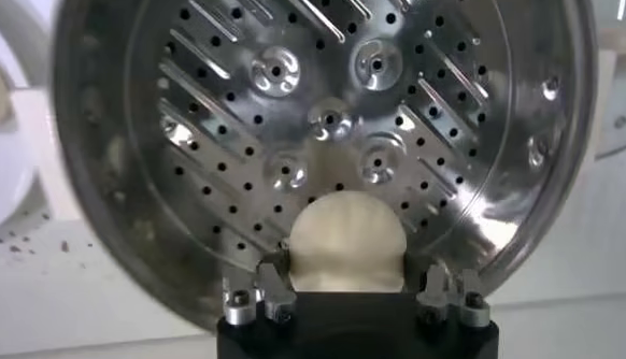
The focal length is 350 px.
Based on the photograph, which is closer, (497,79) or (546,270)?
(497,79)

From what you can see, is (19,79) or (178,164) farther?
(19,79)

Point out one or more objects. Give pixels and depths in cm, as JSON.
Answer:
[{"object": "perforated steamer floor", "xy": [314, 116], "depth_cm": 26.2}, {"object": "baozi", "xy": [346, 242], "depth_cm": 22.4}]

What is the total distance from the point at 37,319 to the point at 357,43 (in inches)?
20.97

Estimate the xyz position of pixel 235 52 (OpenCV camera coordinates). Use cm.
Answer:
(-5.4, -8.8, 24.5)

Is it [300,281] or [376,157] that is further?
[376,157]

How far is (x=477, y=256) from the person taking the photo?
9.78 inches

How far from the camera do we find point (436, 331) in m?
0.135

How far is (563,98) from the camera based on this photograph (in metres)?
0.210

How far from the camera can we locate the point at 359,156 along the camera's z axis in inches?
10.78

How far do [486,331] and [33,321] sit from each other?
0.564 meters

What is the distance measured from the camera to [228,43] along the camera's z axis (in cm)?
24.2

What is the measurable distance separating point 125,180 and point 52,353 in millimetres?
412

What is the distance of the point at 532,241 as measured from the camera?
225 mm

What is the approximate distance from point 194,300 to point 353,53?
199 millimetres

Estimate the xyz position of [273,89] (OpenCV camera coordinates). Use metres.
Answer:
(-0.028, -0.065, 0.255)

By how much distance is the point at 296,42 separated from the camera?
24.5cm

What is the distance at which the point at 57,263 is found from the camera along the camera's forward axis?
0.450 m
